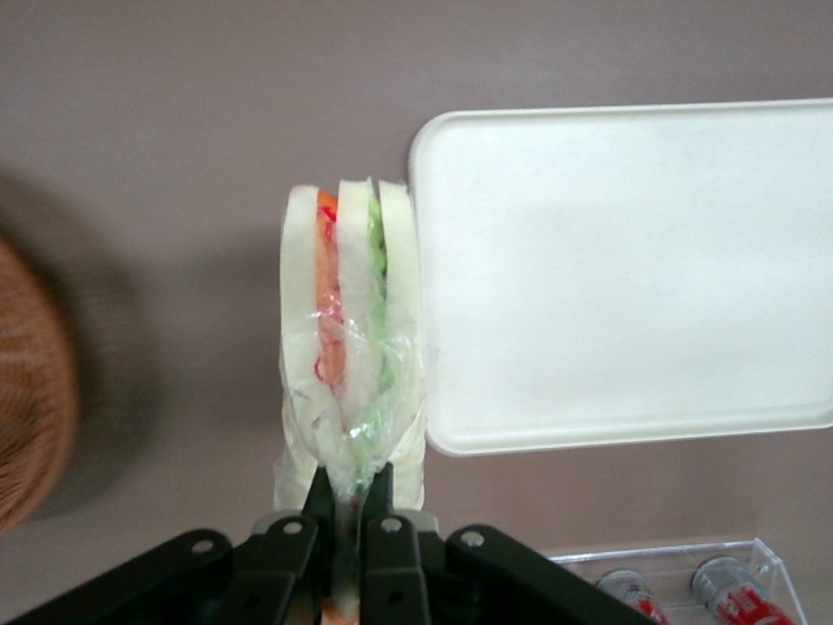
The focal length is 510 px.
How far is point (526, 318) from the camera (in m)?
0.402
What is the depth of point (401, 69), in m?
0.350
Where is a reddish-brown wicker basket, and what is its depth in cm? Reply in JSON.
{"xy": [33, 378], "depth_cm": 33.9}
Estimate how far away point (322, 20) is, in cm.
33.9
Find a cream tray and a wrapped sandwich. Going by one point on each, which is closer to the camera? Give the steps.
Cream tray: at (625, 266), depth ≈ 39.5 cm
Wrapped sandwich: at (352, 352), depth ≈ 14.6 cm
Compare the depths: 14.6 < 39.5
Closer to the camera: wrapped sandwich
